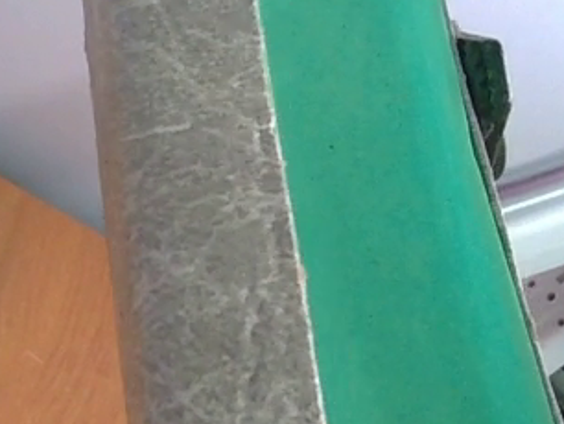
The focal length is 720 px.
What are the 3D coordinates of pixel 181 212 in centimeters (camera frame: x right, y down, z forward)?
(-1.1, 0.0, 7.5)

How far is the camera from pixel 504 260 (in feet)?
0.506

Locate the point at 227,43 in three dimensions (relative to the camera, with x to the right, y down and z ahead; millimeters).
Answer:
(-6, -19, 82)

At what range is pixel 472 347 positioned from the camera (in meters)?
0.149

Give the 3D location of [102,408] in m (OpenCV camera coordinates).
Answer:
(-0.148, 0.162, 0.573)

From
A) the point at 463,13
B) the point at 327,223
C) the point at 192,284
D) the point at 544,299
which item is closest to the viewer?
the point at 192,284

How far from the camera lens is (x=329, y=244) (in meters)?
0.154

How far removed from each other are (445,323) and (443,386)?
0.013 m

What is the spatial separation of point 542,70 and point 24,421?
58.4 cm

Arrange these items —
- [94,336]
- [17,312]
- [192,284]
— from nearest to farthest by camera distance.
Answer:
1. [192,284]
2. [17,312]
3. [94,336]

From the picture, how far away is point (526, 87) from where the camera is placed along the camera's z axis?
2.478ft

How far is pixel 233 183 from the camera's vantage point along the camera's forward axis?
7.7 cm

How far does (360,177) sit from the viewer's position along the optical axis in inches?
6.32

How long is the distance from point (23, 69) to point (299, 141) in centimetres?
62.3

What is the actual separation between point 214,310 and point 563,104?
29.98 inches

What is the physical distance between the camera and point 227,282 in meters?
0.073

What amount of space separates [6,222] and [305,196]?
573 millimetres

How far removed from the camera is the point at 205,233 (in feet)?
0.245

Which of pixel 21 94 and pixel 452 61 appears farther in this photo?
pixel 21 94

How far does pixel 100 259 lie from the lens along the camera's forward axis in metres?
0.724

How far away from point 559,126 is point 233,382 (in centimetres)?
77.3

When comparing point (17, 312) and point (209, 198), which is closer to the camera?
point (209, 198)

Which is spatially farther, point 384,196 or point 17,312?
point 17,312
